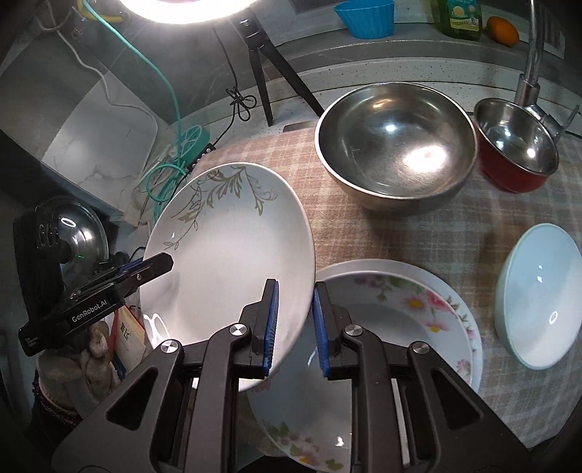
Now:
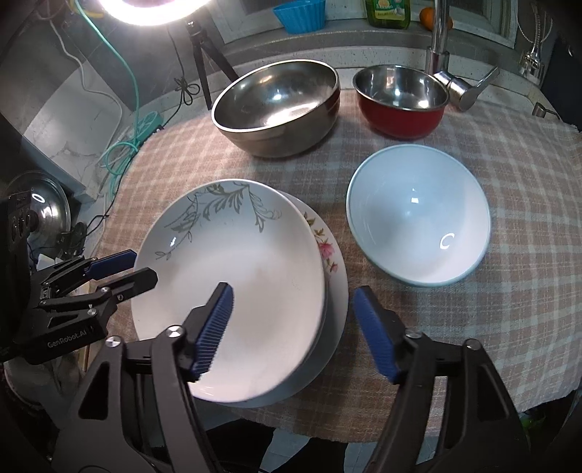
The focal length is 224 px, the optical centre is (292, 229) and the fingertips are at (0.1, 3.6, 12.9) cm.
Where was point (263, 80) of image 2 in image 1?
[376, 105]
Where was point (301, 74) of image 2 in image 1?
[419, 103]
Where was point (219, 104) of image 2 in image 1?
[323, 137]
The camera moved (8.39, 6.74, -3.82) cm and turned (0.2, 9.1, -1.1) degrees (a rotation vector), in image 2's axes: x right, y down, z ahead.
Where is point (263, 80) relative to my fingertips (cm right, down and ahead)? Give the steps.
Match in image 1: (376, 105)
Lens distortion: too large to triangulate
Estimated depth ~ 24.4 cm
Right of the camera ~ -3.7 cm
Down from the camera ~ -19.4 cm
Offset = (right, down, depth) - fingertips = (-3.7, -19.4, 24.4) - (0.1, 3.6, 12.9) = (-3.8, -23.0, 11.5) cm
If I closed now, would that point be between the fingertips? no
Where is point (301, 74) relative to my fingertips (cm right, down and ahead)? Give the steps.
Match in image 1: (419, 103)
Lens distortion: too large to triangulate
Estimated depth ~ 22.8 cm
Right of the camera ~ 1.2 cm
Down from the camera ~ -19.1 cm
Offset = (right, down, depth) - fingertips = (1.2, -19.1, 22.8) - (0.1, 3.6, 12.9) = (1.1, -22.7, 9.9) cm
If I closed now, would that point be between the fingertips? no
